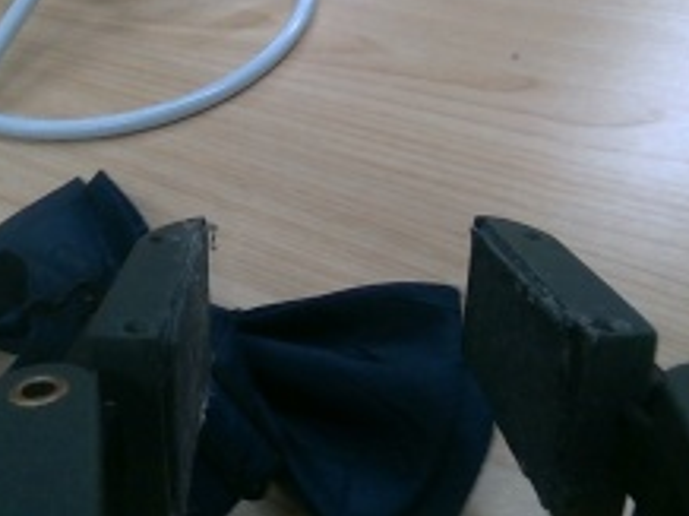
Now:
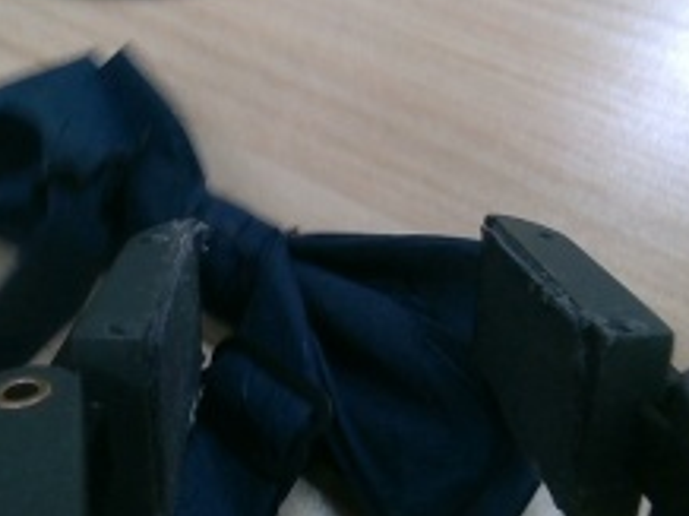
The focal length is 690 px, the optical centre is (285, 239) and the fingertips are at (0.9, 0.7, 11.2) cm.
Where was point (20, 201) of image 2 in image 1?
[10, 325]
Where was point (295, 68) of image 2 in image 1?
[242, 191]
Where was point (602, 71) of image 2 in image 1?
[508, 170]
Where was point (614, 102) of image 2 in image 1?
[521, 197]
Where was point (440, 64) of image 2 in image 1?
[368, 177]
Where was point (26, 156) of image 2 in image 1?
[13, 294]
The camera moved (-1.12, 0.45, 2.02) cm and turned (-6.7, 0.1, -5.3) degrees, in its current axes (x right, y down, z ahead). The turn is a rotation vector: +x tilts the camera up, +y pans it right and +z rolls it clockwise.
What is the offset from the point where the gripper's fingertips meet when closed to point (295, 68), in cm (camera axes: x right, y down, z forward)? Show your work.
Same point in image 1: (242, 191)
Lens distortion: small
Corrected for the turn = (242, 191) rotated by (6.7, -0.1, 5.3) degrees = (249, 105)
Parallax in x = 249 − 295 = -46 px
Pixels from centre = 249 − 285 = -36 px
Depth = (focal length × move right − pixels from centre × move ahead) / parallax = (690 × (-1.12) − (-36) × 2.02) / (-46) = (-772.8 − (-72.72)) / (-46) = -700.08 / (-46) = 15.2 cm
Right of the camera = (x − centre x) × depth / focal length = (295 − 285) × 15.2 / 690 = 0.2 cm
Down from the camera = (y − centre y) × depth / focal length = (68 − 239) × 15.2 / 690 = -3.8 cm
Offset = (right, down, depth) − fingertips = (0.2, -3.8, 15.2) − (0.9, 0.7, 11.2) = (-0.7, -4.5, 4.0) cm
Would the fingertips close on that exact spot? no
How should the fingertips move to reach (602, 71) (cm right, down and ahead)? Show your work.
Same point in image 1: (508, 170)
Lens distortion: small
Corrected for the turn = (508, 170) rotated by (6.7, -0.1, 5.3) degrees = (520, 109)
Parallax in x = 520 − 602 = -82 px
Pixels from centre = 520 − 285 = 235 px
Depth = (focal length × move right − pixels from centre × move ahead) / parallax = (690 × (-1.12) − 235 × 2.02) / (-82) = (-772.8 − 474.7) / (-82) = -1247.5 / (-82) = 15.2 cm
Right of the camera = (x − centre x) × depth / focal length = (602 − 285) × 15.2 / 690 = 7.0 cm
Down from the camera = (y − centre y) × depth / focal length = (71 − 239) × 15.2 / 690 = -3.7 cm
Offset = (right, down, depth) − fingertips = (7.0, -3.7, 15.2) − (0.9, 0.7, 11.2) = (6.1, -4.4, 4.0) cm
Would the fingertips close on that exact spot? no
